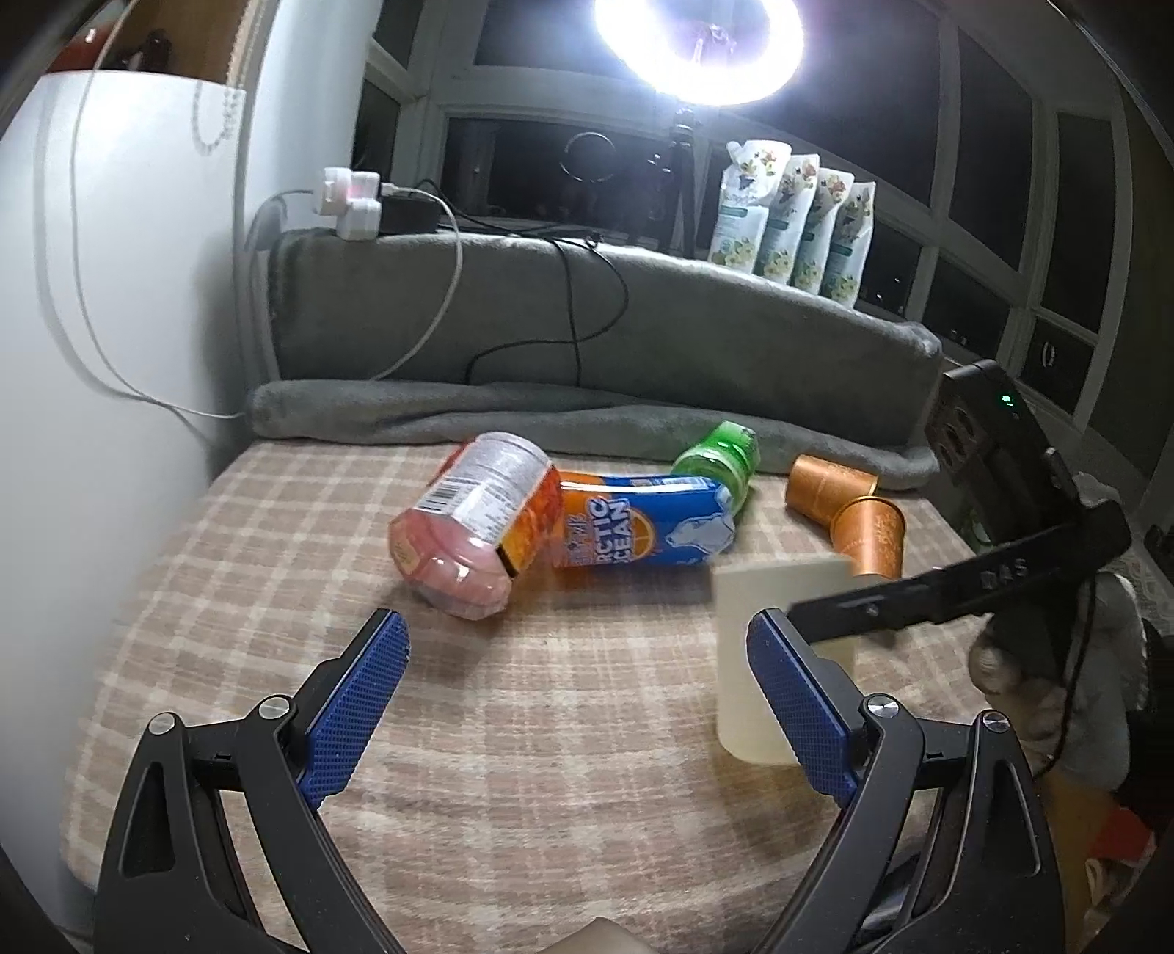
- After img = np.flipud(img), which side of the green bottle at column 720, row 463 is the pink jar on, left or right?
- Left
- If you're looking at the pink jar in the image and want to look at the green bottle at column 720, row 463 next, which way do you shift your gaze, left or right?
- Right
